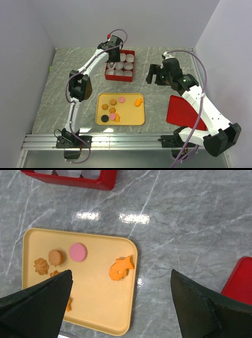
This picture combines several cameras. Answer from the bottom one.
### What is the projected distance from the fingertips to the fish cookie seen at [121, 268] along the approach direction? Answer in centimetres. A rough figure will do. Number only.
13

